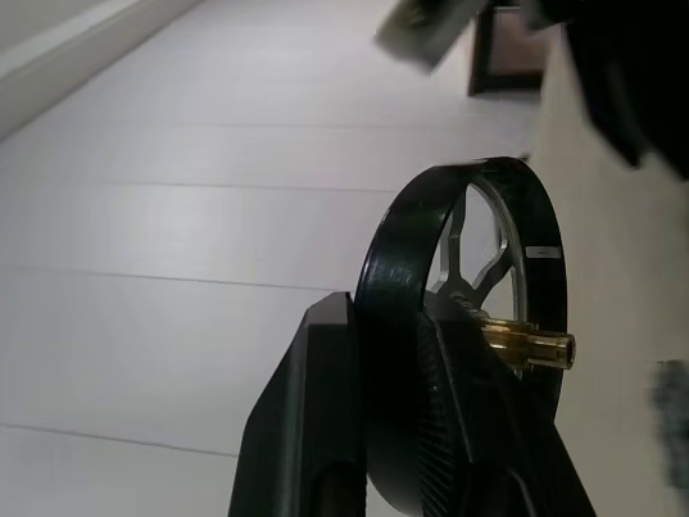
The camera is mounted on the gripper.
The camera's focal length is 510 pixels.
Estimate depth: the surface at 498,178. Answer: 5.7 inches, roughly.
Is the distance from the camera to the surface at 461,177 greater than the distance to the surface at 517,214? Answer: no
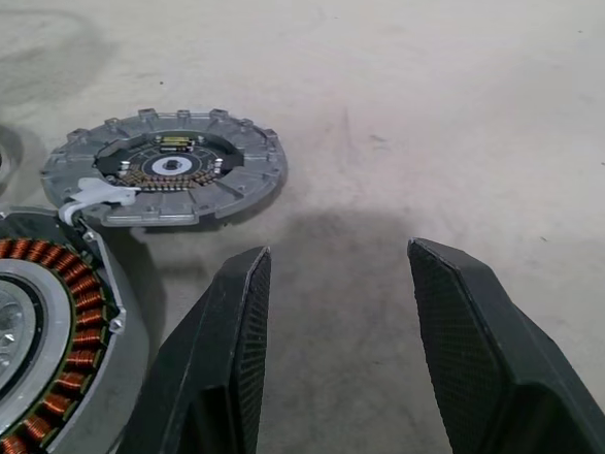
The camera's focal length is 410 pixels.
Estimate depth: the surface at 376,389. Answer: 5.1 inches, roughly.
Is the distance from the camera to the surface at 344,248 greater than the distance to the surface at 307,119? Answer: no
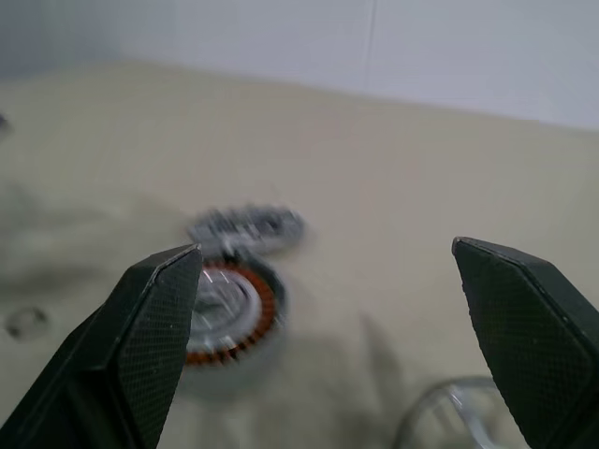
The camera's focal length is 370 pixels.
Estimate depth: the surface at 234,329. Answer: 7.8 inches, roughly.
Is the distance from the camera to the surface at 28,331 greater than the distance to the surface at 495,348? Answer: yes
